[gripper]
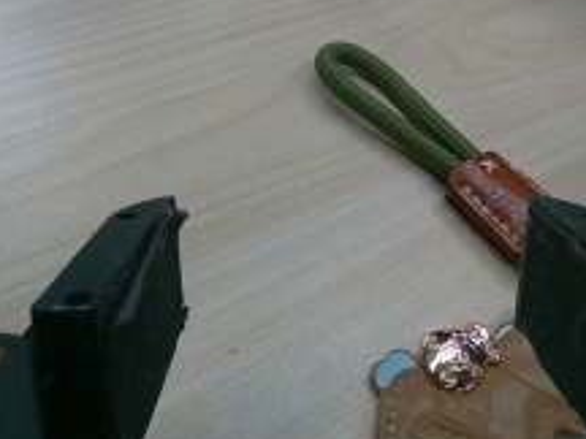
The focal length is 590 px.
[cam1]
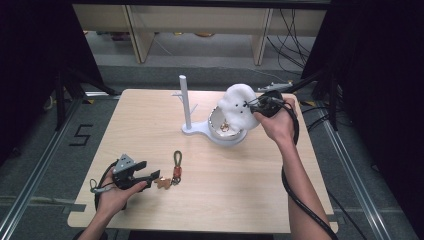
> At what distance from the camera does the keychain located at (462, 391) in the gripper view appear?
13.1 centimeters
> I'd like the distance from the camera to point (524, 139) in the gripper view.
19.7 centimeters
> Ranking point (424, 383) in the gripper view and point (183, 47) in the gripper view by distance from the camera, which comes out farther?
Point (183, 47) in the gripper view
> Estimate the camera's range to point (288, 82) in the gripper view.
20.0 centimeters
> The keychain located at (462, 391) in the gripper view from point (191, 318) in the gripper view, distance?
6.4 centimeters
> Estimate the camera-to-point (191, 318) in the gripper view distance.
14.1 centimeters
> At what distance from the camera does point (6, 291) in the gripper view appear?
14.0 centimeters
